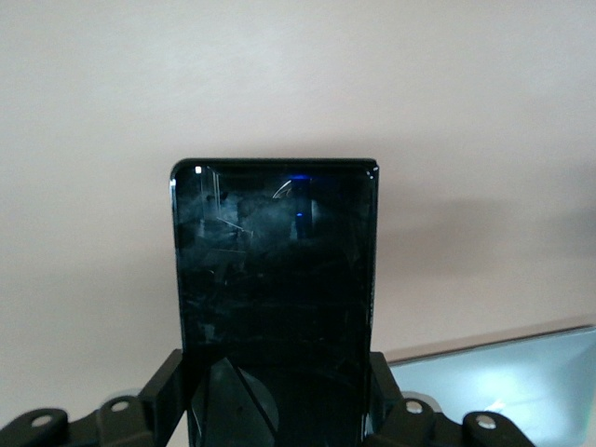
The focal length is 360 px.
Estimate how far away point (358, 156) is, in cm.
37.6
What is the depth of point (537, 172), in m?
0.401
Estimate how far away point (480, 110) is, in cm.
37.3
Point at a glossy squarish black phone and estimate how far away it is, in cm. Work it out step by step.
Position in the image: (274, 235)
Edges: (180, 303), (372, 303)
Apparent size = 372 − 180 = 192 px
Real size ≈ 6.8 cm
Distance = focal length × real size / apparent size = 360 × 6.8 / 192 = 12.8 cm
